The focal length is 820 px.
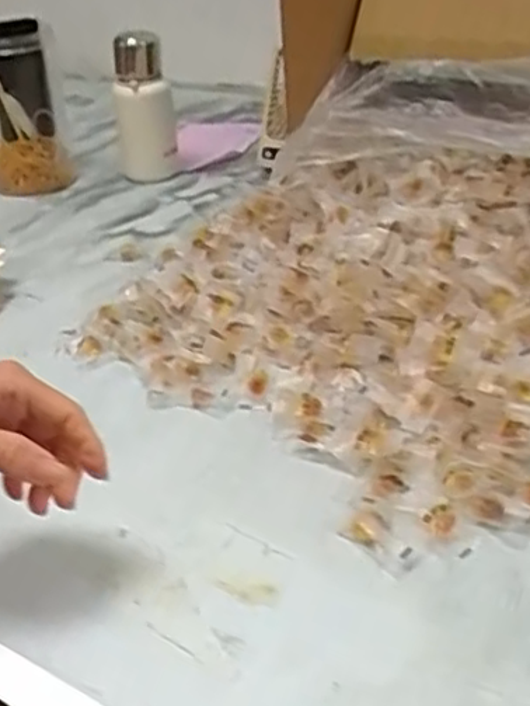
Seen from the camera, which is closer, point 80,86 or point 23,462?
point 23,462

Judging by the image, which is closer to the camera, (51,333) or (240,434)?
(240,434)

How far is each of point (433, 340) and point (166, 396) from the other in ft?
0.686

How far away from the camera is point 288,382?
0.632 m

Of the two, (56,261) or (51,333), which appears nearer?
(51,333)

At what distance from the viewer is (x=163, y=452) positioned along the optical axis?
603mm

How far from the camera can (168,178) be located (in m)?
1.063

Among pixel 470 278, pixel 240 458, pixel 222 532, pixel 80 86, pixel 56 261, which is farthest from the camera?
pixel 80 86

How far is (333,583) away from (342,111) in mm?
528

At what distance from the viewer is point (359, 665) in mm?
428

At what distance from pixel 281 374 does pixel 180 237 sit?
31.1cm

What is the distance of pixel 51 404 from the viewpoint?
0.443 m

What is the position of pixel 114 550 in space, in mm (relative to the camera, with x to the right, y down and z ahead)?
(-95, 124, 510)

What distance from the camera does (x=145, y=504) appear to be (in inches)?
21.65

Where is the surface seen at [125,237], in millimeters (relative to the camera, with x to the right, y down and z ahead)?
(-159, -131, 933)

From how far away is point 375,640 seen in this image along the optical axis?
1.454 ft

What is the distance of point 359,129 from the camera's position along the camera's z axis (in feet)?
2.728

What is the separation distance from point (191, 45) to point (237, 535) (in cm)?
115.7

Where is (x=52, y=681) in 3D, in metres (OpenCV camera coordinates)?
(-0.111, 0.171, 0.422)

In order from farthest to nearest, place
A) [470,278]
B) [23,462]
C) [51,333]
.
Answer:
1. [51,333]
2. [470,278]
3. [23,462]

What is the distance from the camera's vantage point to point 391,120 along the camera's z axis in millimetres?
831

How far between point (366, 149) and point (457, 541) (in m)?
0.470

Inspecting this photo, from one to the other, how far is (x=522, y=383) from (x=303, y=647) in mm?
242
